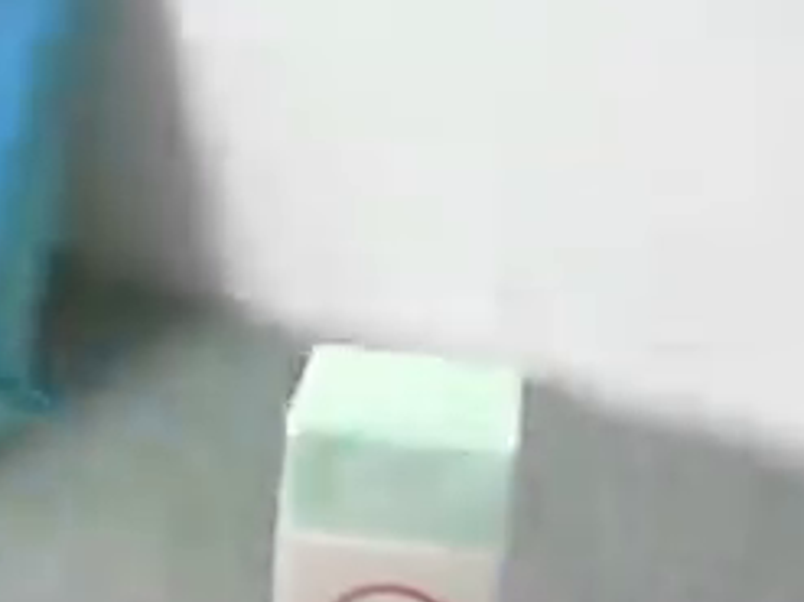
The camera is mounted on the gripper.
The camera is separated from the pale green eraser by 10 cm.
